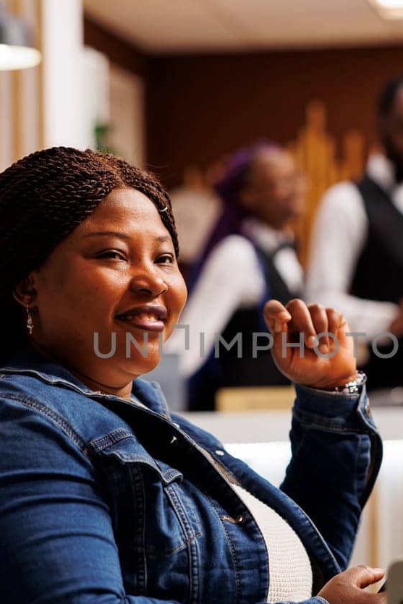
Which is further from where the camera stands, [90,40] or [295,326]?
[90,40]

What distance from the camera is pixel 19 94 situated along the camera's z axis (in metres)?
4.55

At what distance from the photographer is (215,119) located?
8.13 meters

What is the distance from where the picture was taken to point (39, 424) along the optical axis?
119 cm

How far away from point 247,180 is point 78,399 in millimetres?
2576

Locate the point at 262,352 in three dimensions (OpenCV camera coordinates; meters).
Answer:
(0.18, 0.15, 3.82)

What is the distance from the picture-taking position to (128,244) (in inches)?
54.1

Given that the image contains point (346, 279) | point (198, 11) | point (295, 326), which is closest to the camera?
point (295, 326)

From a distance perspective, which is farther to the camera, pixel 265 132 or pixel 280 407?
pixel 265 132

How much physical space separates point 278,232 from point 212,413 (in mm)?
1058

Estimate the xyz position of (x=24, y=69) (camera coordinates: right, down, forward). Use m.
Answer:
(-0.62, -0.81, 4.57)

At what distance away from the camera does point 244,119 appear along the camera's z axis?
8105 millimetres

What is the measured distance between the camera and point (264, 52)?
26.5ft

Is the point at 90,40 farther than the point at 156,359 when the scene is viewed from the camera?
Yes

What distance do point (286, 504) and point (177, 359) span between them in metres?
1.20

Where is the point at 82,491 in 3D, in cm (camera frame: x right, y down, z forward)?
(-11, 17, 117)

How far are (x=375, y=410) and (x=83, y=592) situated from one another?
5.94ft

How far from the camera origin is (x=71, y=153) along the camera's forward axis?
1399 millimetres

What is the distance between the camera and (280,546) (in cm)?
137

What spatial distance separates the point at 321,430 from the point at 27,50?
2.75 m

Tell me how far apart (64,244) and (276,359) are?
1.14 ft

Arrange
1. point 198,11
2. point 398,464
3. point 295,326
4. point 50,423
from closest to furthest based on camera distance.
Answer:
point 50,423 < point 295,326 < point 398,464 < point 198,11

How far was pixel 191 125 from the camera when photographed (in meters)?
8.16
